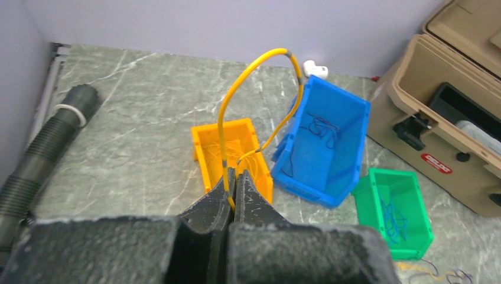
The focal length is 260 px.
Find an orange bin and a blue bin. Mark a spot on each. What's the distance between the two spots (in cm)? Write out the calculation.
Orange bin: at (242, 142), depth ≈ 55.8 cm
Blue bin: at (319, 153), depth ≈ 60.9 cm
Offset in the image plane ≈ 18.4 cm
Depth offset = 60.9 - 55.8 = 5.1 cm
Total distance = √(offset in the image plane² + depth offset²) = √(18.4² + 5.1²) = 19.1 cm
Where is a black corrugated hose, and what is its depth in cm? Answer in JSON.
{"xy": [21, 186], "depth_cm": 40.0}
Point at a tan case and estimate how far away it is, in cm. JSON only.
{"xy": [453, 54], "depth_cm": 61.1}
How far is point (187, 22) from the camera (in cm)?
56.4
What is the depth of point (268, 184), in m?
0.470
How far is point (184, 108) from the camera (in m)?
0.576
